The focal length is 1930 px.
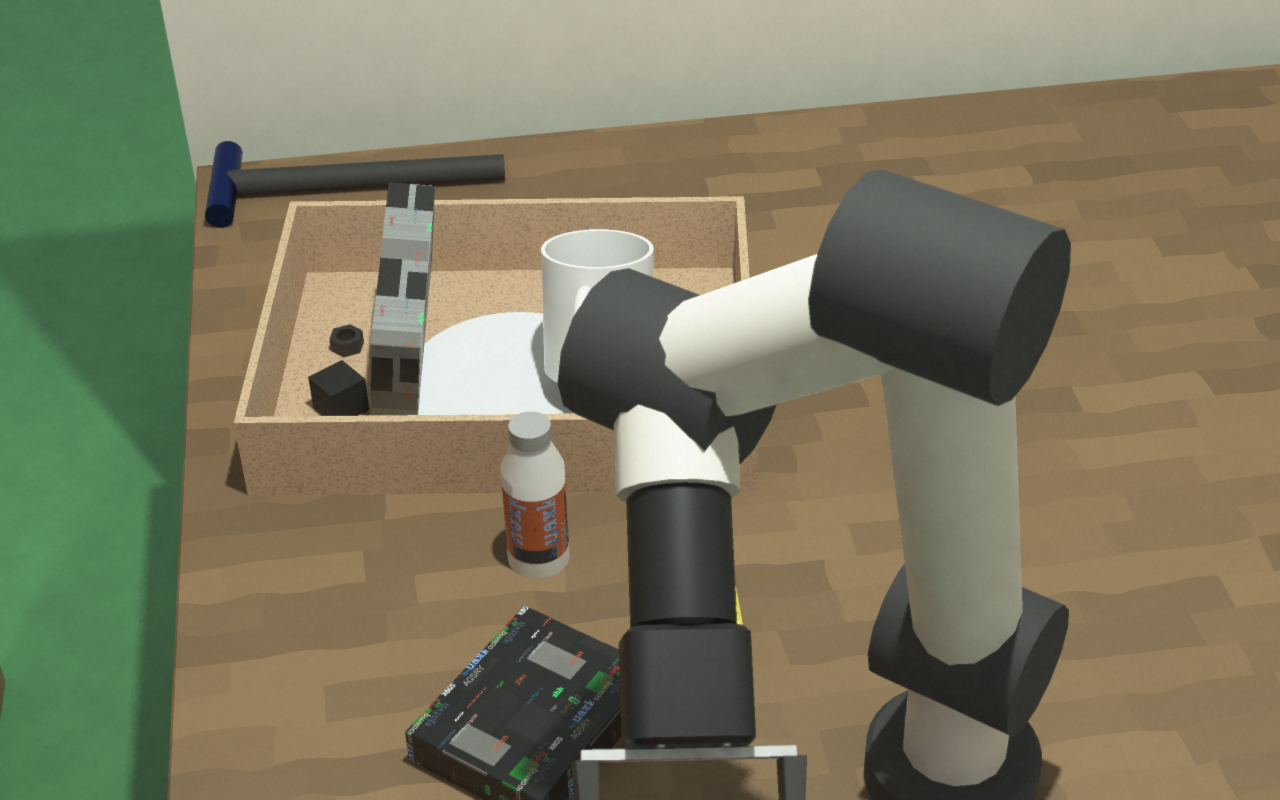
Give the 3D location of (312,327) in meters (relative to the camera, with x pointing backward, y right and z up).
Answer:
(-1.678, -0.285, 0.063)

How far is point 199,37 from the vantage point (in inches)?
72.90

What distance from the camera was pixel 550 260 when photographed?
151.8 cm

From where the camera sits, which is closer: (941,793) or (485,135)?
(941,793)

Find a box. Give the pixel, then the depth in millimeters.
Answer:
(402,300), 1515 millimeters

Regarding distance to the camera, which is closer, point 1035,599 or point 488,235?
point 1035,599

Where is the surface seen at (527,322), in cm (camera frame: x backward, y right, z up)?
(-165.5, -9.7, 6.6)

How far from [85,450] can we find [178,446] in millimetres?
126

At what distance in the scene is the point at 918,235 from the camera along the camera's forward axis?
0.888 meters

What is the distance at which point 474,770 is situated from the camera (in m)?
1.268

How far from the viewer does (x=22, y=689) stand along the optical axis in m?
2.295

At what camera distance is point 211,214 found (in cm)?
179.2

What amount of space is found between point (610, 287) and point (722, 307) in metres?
0.084

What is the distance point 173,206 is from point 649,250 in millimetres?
1726

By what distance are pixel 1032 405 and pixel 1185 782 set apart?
394 mm

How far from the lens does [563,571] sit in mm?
1447

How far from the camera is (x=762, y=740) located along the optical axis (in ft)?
4.325

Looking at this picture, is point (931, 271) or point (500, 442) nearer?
point (931, 271)
